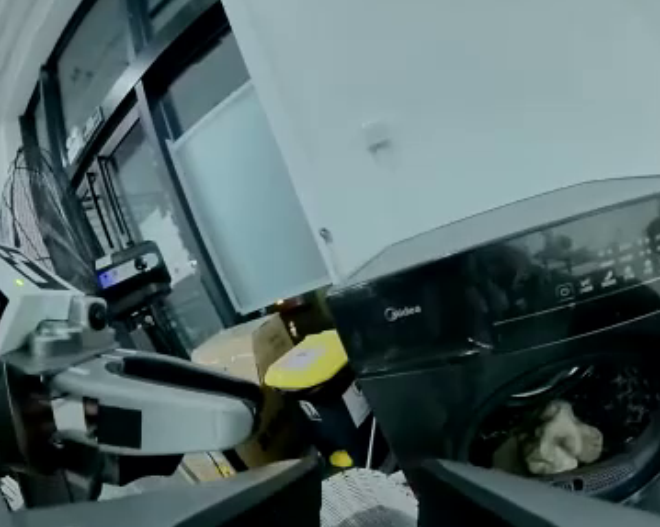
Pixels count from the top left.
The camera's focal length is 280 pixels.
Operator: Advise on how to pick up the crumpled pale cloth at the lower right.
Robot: Pinch a loose fold and lift gently.
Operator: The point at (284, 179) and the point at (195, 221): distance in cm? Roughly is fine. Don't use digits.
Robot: sixty-nine centimetres
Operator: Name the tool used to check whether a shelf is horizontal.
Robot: A spirit level
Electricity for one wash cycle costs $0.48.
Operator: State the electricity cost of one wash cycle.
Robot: One wash cycle costs $0.48 in electricity.
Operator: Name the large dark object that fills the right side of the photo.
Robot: It is a black front-loading washing machine.
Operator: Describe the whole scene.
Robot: A robot arm or gripper reaches in from the left of a tilted indoor view, with a black washing machine on the right holding a crumpled pale cloth. Between them are a cardboard box and a dark container with a yellow lid. Dark-framed windows and a plain pale wall are behind them.
